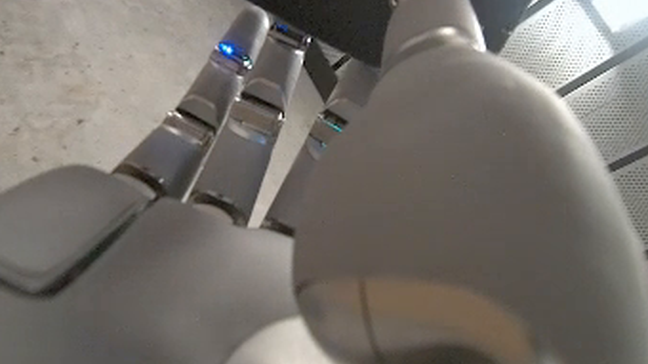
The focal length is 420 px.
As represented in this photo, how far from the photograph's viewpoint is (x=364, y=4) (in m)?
0.138

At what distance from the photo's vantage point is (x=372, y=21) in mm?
138

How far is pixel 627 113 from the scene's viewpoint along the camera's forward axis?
110.3 cm

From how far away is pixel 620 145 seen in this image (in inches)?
44.36

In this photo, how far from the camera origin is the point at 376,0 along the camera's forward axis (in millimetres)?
138

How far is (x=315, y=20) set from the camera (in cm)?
13.7
